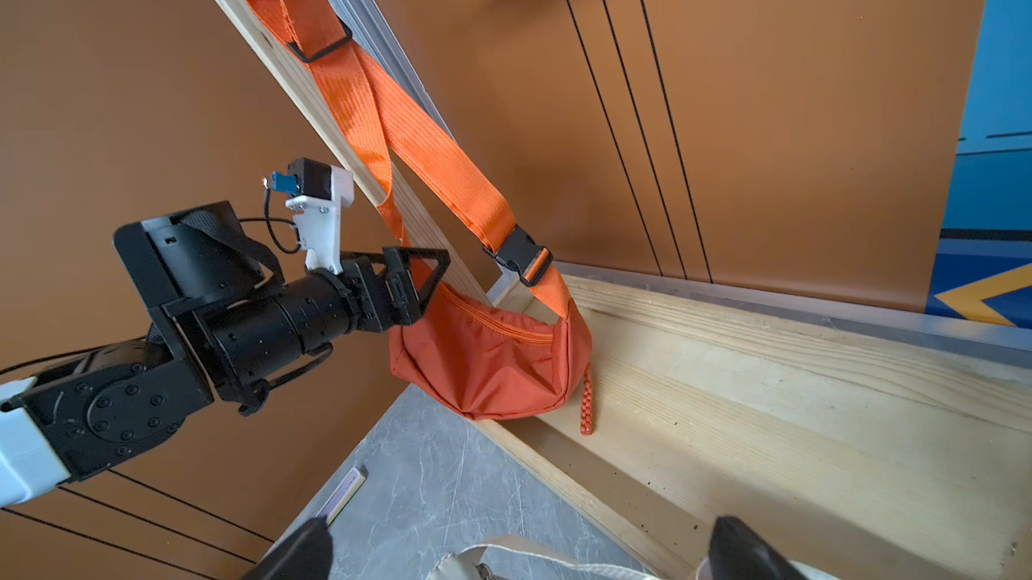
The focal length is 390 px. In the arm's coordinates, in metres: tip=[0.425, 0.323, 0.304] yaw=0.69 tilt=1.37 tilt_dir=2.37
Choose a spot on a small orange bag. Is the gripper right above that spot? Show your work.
Small orange bag: pixel (488, 365)
Going straight down, the gripper lands: below the picture
Error right in the picture ≈ -0.145 m
Error up in the picture ≈ 0.278 m
Picture right, in the arm's axes = (cos(yaw), sin(yaw)) = (cos(0.69), sin(0.69)) = (0.771, 0.637)
Picture up, in the arm's axes = (-sin(yaw), cos(yaw)) = (-0.637, 0.771)
Move = error right × picture right + error up × picture up = -0.145 × (0.771, 0.637) + 0.278 × (-0.637, 0.771) = (-0.289, 0.122) m
Goal = tip + move = (0.425, 0.323) + (-0.289, 0.122) = (0.136, 0.445) m
Distance to move = √((-0.289)² + 0.122²) = 0.314 m
Lined up (within 0.02 m)? 0.314 ≥ 0.02, so no
